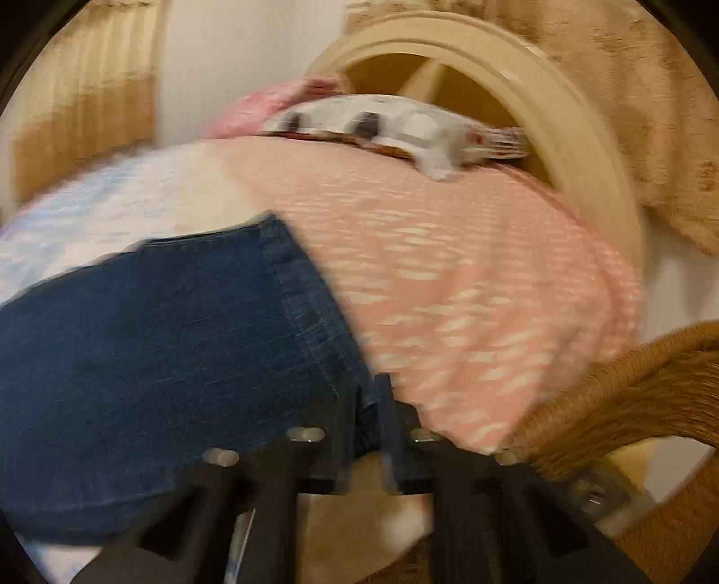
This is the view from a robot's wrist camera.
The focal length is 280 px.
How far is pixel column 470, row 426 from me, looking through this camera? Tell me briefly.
114 mm from the camera.
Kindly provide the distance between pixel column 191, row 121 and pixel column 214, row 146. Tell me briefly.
Looks like 1634 mm.
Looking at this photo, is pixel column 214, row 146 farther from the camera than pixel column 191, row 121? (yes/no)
no
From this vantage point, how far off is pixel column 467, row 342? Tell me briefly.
Around 147 mm.
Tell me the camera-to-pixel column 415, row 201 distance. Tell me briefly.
That's 257 mm.
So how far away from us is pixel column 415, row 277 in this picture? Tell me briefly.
Somewhere near 175 mm.
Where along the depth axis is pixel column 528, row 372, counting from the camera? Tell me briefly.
Depth: 133 mm.
